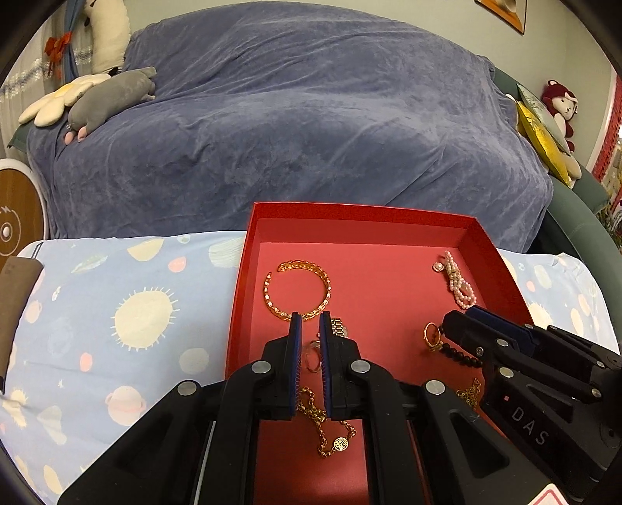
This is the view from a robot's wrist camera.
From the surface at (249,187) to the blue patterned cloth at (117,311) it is 0.507 metres.
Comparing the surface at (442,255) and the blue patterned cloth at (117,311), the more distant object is the surface at (442,255).
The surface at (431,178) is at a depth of 0.619 metres.
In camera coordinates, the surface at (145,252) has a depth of 0.209 metres.
